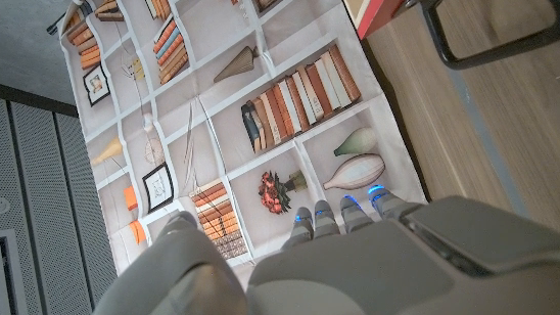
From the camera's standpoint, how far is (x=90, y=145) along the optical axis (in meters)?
0.713

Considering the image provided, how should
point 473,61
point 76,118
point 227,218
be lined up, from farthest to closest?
1. point 76,118
2. point 227,218
3. point 473,61

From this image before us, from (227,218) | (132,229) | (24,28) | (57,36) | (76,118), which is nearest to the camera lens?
(227,218)

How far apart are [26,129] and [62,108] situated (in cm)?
26.3

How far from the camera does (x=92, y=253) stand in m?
1.156

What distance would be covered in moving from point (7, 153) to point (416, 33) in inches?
64.92

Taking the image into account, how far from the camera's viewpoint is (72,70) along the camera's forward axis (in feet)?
2.530

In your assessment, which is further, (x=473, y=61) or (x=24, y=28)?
(x=24, y=28)

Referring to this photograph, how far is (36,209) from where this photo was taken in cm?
101.7

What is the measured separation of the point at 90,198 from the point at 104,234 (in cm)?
21.7

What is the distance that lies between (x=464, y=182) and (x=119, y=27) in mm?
950

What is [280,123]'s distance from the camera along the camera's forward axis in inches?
21.30

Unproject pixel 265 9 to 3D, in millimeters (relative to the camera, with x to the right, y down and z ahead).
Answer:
(-41, -340, 606)

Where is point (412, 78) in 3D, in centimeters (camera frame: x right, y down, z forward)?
(19.9, -10.8, 37.1)

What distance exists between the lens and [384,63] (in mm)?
464

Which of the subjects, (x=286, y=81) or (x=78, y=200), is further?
(x=78, y=200)

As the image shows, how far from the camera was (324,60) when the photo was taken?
1.744ft

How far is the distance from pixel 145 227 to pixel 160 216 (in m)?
0.064

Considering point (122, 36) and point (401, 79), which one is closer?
point (401, 79)

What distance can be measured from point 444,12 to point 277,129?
341 millimetres

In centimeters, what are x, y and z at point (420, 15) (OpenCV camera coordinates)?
(16.5, -15.3, 29.8)

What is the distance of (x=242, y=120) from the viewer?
0.573 metres

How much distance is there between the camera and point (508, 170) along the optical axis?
0.240 metres
